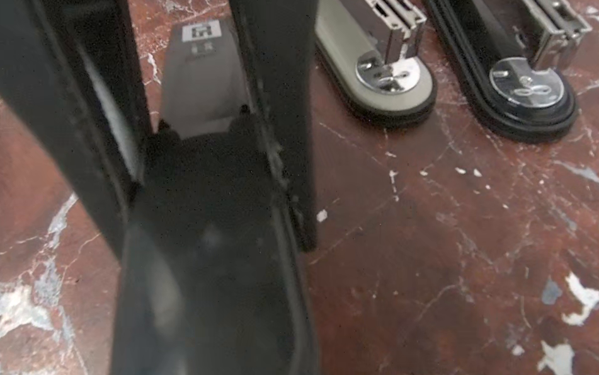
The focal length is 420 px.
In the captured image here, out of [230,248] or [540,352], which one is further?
[540,352]

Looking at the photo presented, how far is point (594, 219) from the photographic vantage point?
167 mm

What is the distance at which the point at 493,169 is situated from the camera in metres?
0.178

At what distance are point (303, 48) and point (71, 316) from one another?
12.6 cm

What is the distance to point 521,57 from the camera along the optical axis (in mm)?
198

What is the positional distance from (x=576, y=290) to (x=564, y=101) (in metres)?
0.076

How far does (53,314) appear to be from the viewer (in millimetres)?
142

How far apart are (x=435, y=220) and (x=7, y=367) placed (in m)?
0.154

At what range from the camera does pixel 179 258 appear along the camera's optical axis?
61 mm

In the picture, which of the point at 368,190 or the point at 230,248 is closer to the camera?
the point at 230,248

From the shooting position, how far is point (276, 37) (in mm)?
63

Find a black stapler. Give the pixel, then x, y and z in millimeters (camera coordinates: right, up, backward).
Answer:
(204,306), at (-13, -14, -56)

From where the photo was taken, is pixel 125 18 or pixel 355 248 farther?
pixel 355 248

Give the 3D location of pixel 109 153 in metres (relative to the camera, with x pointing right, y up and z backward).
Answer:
(-0.032, 0.005, -0.069)

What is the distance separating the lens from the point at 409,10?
0.177 metres

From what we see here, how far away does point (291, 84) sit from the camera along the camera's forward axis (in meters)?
0.067

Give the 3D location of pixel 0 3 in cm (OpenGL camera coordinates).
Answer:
(-4.0, 2.3, -5.2)
